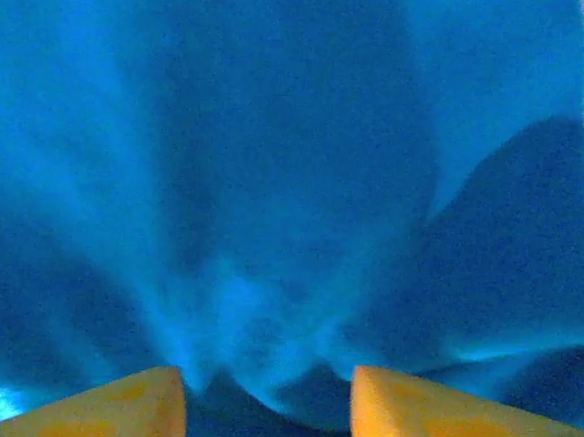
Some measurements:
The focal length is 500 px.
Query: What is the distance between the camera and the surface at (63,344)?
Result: 11.6 centimeters
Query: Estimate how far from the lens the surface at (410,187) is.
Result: 9.8 centimeters
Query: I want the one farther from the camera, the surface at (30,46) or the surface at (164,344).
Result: The surface at (164,344)
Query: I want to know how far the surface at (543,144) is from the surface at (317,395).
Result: 7.0 centimeters
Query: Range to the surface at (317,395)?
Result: 11.5 centimeters
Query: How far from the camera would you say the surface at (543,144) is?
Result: 9.4 centimeters
